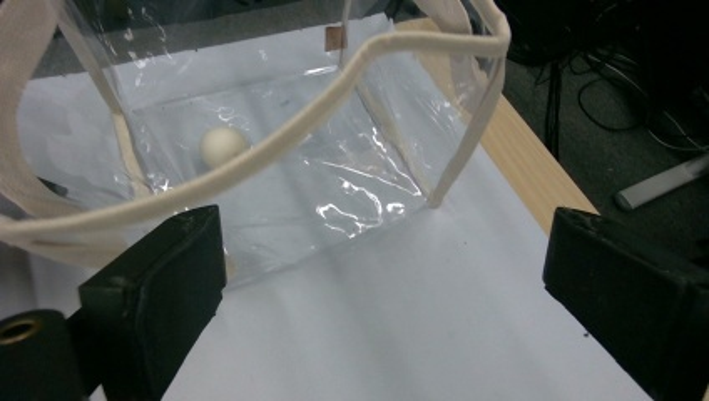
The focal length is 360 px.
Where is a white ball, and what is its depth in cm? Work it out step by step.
Position in the image: (224, 144)
Edge pixels: (200, 155), (241, 135)
Size in pixels = sqrt((241 - 200)^2 + (155 - 135)^2) = 46 px
Real size ≈ 4.2 cm
Distance = focal length * real size / size in pixels = 360 * 4.2 / 46 = 32.9 cm
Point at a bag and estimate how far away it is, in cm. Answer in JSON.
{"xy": [353, 126], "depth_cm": 38.5}
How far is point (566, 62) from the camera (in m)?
1.502
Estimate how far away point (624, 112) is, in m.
1.413
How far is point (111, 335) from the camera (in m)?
0.057
